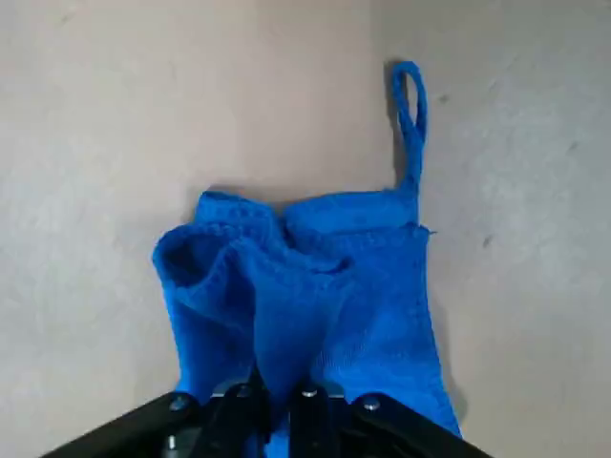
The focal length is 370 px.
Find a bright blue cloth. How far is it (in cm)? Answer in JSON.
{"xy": [315, 290], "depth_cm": 13.5}
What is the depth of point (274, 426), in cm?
11.9
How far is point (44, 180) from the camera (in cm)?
12.8
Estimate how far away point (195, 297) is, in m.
0.137
